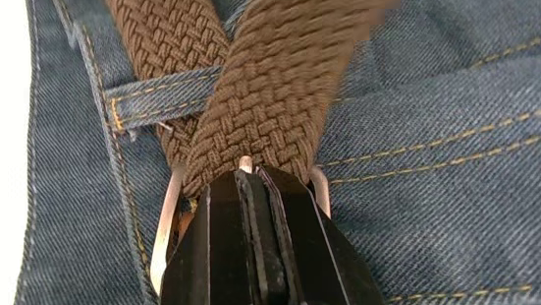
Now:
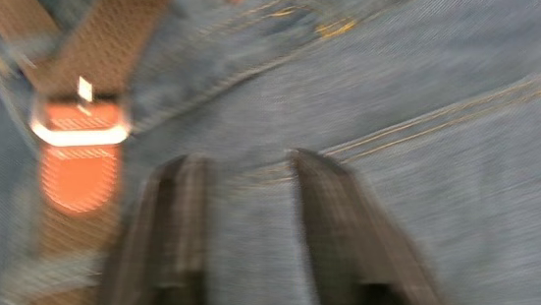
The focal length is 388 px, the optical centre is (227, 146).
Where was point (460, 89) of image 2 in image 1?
out of view
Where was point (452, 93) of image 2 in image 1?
out of view
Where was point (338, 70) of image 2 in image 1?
out of view
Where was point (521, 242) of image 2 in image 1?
out of view
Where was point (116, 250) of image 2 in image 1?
on the gripper
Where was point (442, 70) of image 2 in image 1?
out of view
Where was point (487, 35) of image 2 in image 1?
out of view
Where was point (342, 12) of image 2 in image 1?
out of view
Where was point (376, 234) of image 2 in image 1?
on the gripper
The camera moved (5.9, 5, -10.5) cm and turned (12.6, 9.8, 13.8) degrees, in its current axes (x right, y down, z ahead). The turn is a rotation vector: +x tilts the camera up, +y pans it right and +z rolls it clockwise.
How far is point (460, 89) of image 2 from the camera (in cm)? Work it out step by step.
Same point in image 1: out of view, so can't triangulate
Depth ≈ 16.9 cm
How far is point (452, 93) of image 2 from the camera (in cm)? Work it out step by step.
Same point in image 1: out of view, so can't triangulate
Depth ≈ 16.9 cm
